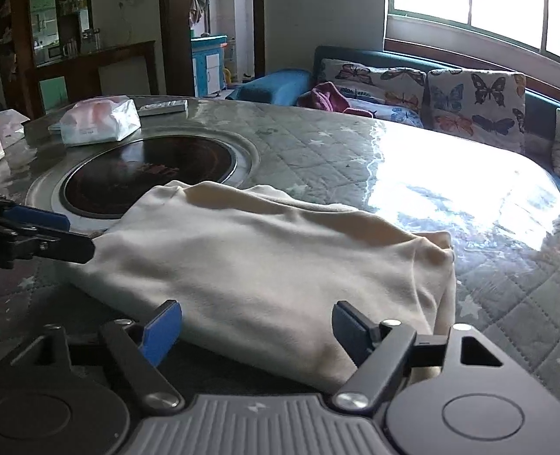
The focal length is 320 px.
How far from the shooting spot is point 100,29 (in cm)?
206.3

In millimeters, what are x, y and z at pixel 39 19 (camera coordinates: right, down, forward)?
(-3317, -2977, 2912)

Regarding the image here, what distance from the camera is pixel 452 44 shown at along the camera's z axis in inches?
78.24

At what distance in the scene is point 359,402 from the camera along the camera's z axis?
0.182 feet

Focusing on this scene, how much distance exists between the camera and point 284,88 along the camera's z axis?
1.46m

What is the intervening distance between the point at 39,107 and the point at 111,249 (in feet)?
13.47

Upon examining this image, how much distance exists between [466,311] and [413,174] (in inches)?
9.04

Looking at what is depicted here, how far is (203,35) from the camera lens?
329.1 centimetres

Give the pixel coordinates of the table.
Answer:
[474, 196]

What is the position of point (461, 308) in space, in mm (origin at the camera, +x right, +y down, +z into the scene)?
(139, 61, 214)

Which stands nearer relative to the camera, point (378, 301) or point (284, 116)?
point (378, 301)

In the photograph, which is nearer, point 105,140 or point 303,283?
point 303,283

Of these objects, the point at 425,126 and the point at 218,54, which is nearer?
the point at 425,126

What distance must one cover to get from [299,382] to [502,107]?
192.7 cm

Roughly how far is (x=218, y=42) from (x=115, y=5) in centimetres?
127.5

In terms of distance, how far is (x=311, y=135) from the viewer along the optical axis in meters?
0.49

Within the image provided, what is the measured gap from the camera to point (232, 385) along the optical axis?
0.546 ft

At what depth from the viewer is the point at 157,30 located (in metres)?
2.11
